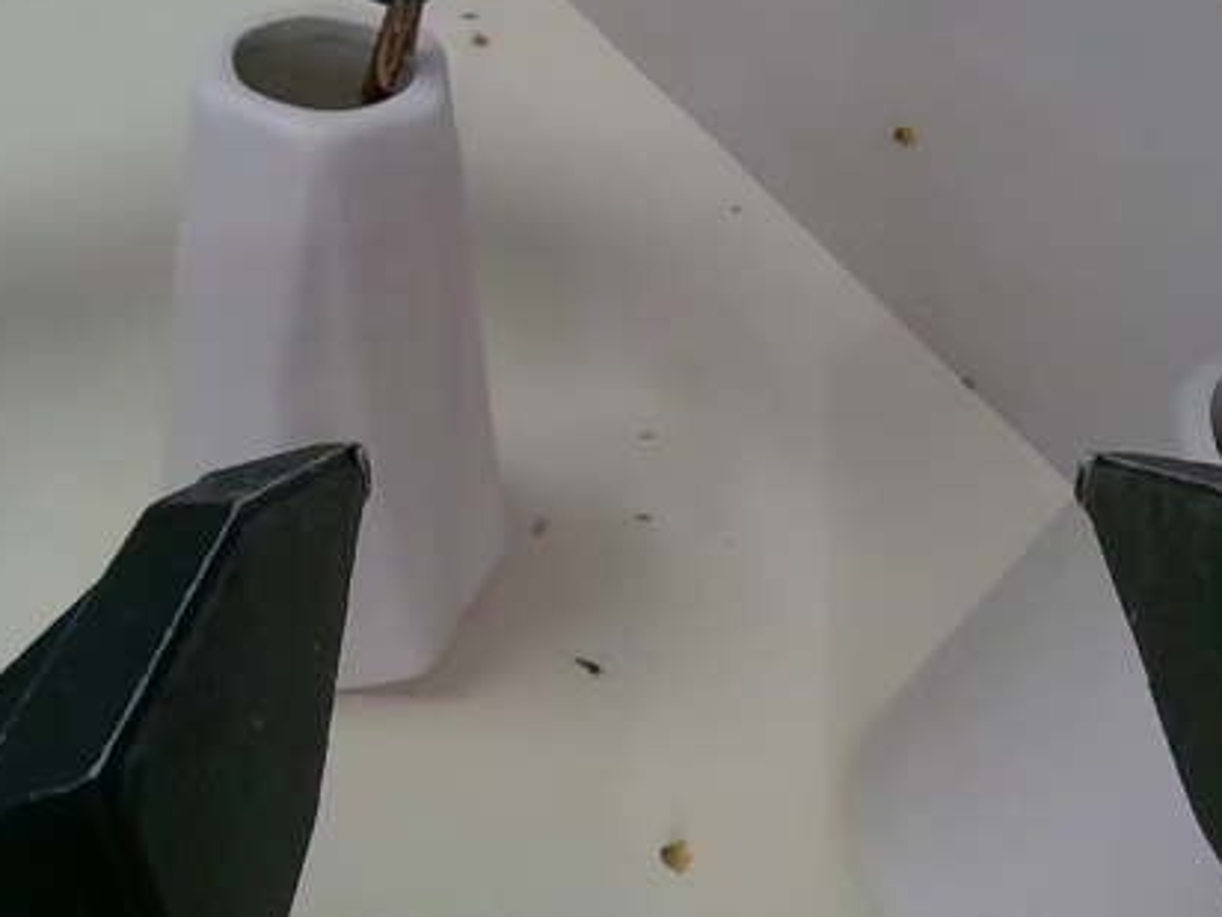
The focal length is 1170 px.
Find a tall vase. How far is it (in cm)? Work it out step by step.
Pixel: (327, 292)
Endpoints: (177, 369), (477, 332)
Apparent span = sqrt((477 - 177)^2 + (369 - 332)^2) = 302 px
Actual span ≈ 5.7 cm
Distance from the camera = focal length * actual span / apparent span = 1170 * 5.7 / 302 = 22.1 cm
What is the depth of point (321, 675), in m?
0.090
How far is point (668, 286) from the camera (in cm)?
40.1
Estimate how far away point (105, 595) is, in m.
0.068
